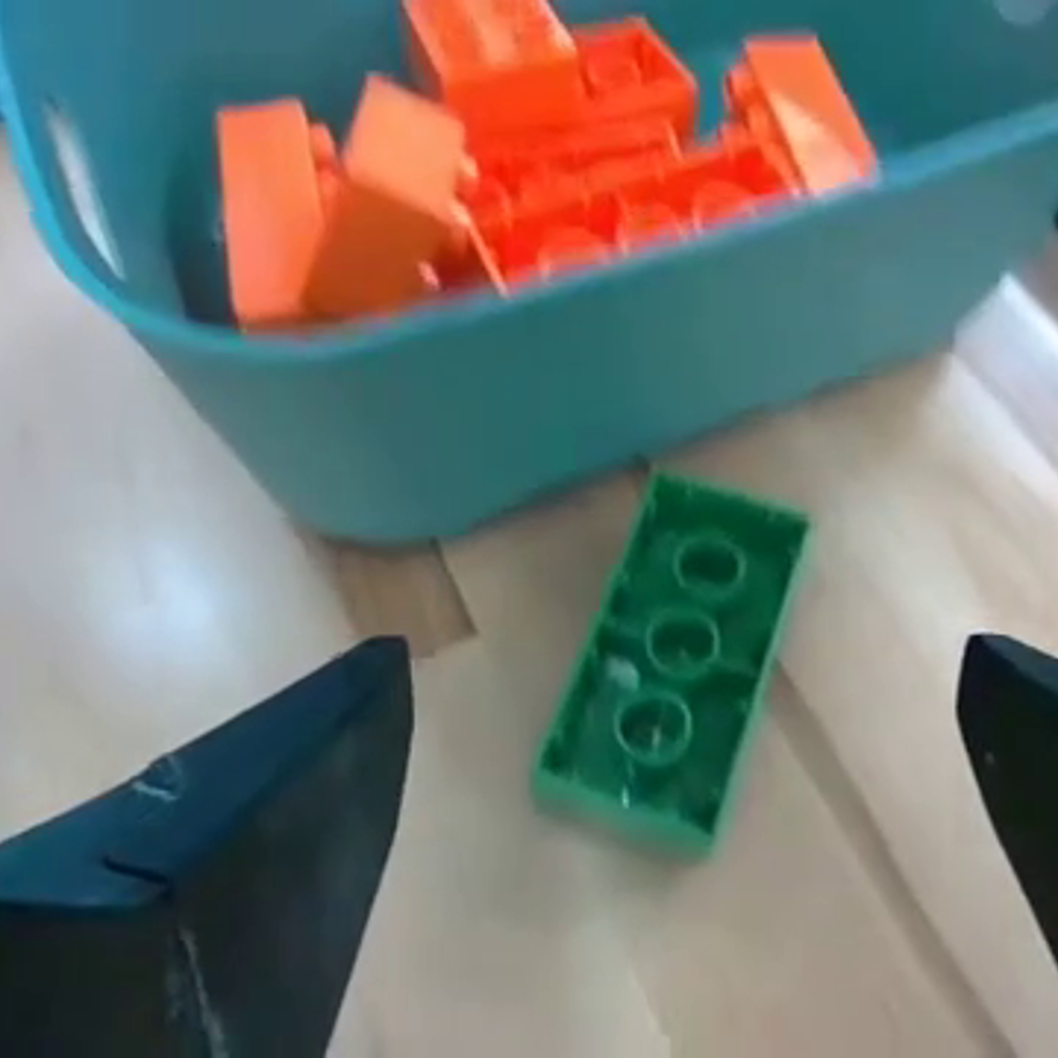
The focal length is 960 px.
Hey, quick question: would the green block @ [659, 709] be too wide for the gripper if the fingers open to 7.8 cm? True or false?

False.

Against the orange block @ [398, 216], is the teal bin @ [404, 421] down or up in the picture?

down

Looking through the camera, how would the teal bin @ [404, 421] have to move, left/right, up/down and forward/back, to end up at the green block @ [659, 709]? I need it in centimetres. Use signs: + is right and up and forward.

4.0, -4.8, 1.5

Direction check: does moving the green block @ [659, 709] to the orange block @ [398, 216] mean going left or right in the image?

left

